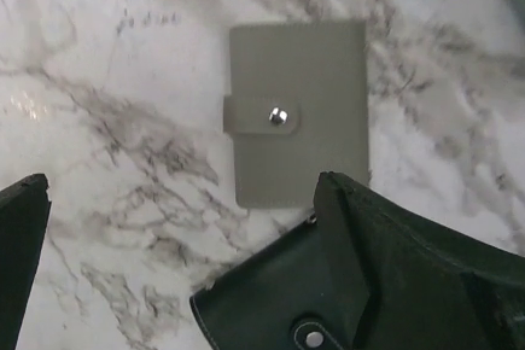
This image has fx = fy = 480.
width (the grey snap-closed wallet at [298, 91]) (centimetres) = 8.1
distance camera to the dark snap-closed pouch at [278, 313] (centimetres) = 26.6
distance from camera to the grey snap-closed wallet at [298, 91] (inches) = 10.5
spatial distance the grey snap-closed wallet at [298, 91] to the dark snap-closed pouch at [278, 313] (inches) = 5.0
